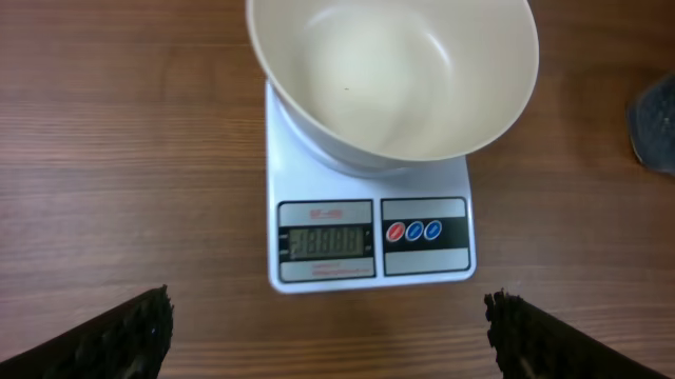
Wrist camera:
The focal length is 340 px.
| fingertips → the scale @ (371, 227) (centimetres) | 15.0 |
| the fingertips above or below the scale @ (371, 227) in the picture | below |
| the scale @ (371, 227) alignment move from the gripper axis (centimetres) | 2.4 right / 5.9 down |
